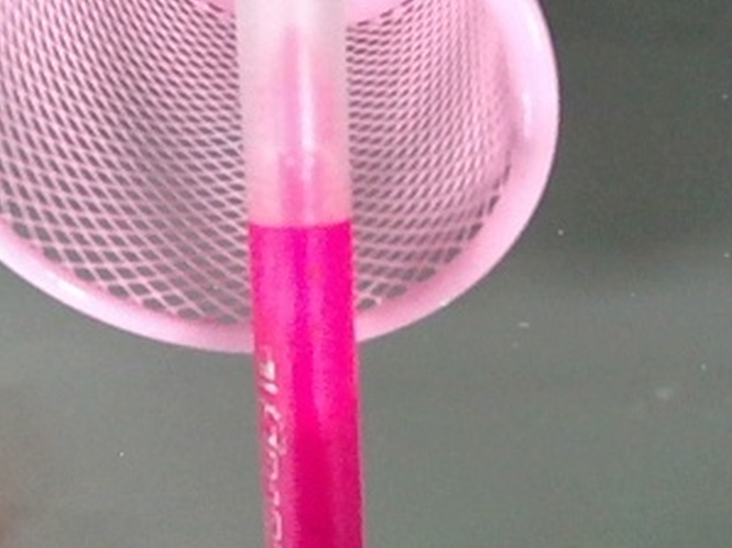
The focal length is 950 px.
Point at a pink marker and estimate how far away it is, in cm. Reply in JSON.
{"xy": [287, 1], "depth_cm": 12.3}
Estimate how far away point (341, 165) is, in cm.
13.1
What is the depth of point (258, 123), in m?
0.128
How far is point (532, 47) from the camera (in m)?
0.117
